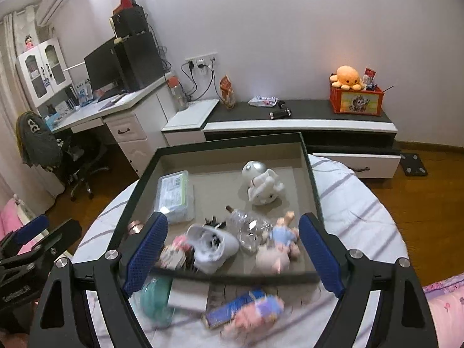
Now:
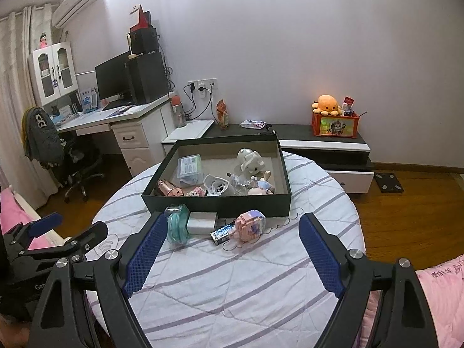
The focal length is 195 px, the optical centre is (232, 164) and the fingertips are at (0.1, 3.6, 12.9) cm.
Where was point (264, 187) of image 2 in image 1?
[285, 243]
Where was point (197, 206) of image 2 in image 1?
[180, 274]
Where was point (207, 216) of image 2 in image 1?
[196, 289]
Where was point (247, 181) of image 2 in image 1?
[256, 221]
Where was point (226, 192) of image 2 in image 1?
[224, 254]
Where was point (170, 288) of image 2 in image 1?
out of view
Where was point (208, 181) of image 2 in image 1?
[194, 231]
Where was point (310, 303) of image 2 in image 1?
out of view
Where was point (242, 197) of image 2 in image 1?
[247, 279]
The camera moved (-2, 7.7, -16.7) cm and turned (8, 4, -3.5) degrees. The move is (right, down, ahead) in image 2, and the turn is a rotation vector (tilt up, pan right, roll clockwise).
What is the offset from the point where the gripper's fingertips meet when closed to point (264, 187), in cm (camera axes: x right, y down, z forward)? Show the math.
Same point in image 1: (285, 243)
Lens distortion: small
Corrected for the turn = (285, 243) rotated by (-8, -4, 3.5) degrees = (268, 278)
Shift in y = 278 - 187 = 91 px
Pixels from centre = 278 - 164 = 114 px
Depth = (focal length * move down - pixels from centre * move ahead) / shift = (195 * 7.7 - 114 * (-16.7)) / 91 = (1501.5 - (-1903.8)) / 91 = 3405.3 / 91 = 37.4 cm
Right of the camera: about 6.3 cm
Down from the camera: about 4.5 cm
Offset = (right, down, depth) - fingertips = (6.3, 4.5, 37.4) - (0.1, 3.6, 12.9) = (6.2, 0.9, 24.5) cm
Between the fingers? no
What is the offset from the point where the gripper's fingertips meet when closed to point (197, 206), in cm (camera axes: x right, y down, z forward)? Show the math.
Same point in image 1: (180, 274)
Lens distortion: too large to triangulate
Estimated depth: about 33.8 cm
Right of the camera: about -6.3 cm
Down from the camera: about 7.6 cm
Offset = (right, down, depth) - fingertips = (-6.3, 7.6, 33.8) - (0.1, 3.6, 12.9) = (-6.4, 4.0, 20.9) cm
Between the fingers? no
